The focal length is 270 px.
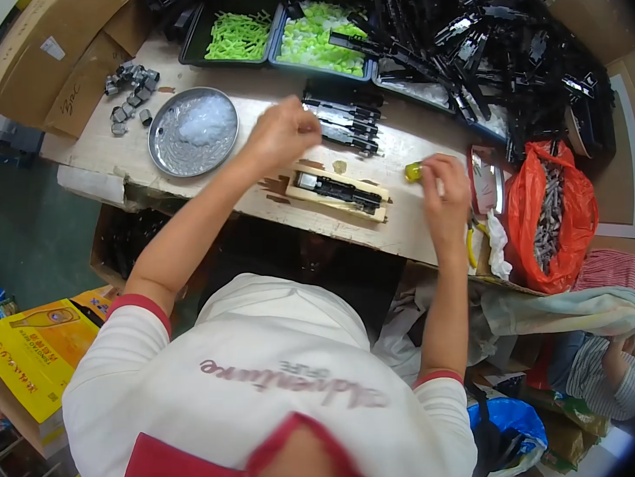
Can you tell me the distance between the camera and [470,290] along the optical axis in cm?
71.7

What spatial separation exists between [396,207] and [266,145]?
8.79 inches

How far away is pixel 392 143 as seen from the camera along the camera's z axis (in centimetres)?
38.3

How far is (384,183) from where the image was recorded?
383mm

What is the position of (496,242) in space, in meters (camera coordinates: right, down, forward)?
(0.293, 0.010, 0.361)

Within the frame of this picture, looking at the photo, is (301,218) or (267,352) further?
(301,218)

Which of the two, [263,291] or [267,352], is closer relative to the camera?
[267,352]

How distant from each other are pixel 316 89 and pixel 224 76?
160mm

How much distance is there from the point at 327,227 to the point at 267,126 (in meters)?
0.168

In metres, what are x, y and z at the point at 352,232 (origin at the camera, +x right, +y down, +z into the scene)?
(0.050, -0.008, 0.380)

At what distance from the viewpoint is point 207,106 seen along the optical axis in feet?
1.124

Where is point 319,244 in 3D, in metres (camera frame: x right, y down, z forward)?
(0.004, 0.015, 0.608)

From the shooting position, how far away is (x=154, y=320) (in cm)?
21.4

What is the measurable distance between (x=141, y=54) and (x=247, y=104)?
277mm

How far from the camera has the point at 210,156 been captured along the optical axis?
35.8 cm

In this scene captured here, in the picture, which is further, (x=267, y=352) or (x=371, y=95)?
(x=371, y=95)

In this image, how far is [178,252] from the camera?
0.882 feet

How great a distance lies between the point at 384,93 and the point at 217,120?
26.6 centimetres

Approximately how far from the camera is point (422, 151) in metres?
0.389

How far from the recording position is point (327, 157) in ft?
1.233

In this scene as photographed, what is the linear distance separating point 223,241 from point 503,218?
56.1 centimetres
